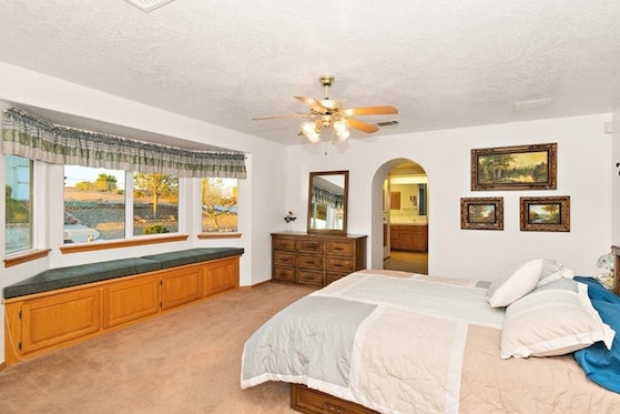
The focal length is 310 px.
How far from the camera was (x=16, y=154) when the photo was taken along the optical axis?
2.85 meters

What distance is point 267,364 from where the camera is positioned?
2106 millimetres

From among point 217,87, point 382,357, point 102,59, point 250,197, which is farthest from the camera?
point 250,197

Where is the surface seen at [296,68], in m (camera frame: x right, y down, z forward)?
(-0.11, -1.18, 2.66)

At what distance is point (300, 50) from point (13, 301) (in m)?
3.27

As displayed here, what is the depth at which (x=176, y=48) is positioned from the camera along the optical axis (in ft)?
7.85

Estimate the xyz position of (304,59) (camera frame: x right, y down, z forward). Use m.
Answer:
(-0.04, -1.18, 2.49)

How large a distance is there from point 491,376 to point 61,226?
4.52 m

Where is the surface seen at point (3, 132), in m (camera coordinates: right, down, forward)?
(-2.64, -0.64, 2.79)

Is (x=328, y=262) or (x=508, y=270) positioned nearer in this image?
(x=508, y=270)

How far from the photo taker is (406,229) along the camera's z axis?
9.08 m

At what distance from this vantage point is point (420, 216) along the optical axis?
31.5ft

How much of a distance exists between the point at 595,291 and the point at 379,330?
5.83ft

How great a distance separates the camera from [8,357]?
2788 millimetres

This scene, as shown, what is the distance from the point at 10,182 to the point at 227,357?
2.75 meters

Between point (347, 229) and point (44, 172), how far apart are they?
4261 mm

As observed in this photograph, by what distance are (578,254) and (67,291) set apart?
19.9ft

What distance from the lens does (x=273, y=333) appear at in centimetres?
214

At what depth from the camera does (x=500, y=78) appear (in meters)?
2.78

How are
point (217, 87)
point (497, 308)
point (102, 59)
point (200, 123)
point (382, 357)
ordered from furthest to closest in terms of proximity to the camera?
point (200, 123) → point (217, 87) → point (102, 59) → point (497, 308) → point (382, 357)

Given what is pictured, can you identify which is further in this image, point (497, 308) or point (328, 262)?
point (328, 262)

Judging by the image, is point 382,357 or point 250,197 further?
point 250,197

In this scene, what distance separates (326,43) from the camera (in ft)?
7.37
